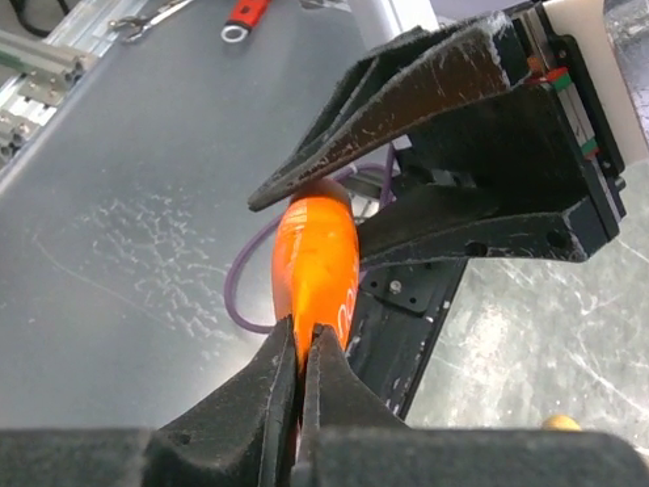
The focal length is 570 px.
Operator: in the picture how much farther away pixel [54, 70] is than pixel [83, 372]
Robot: Roughly 17.4 centimetres
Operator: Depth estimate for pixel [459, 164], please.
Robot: Roughly 24.0 centimetres
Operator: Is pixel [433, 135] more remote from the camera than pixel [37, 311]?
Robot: No
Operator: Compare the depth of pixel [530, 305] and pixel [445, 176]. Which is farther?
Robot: Pixel [530, 305]
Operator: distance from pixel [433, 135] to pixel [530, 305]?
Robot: Roughly 35.1 centimetres
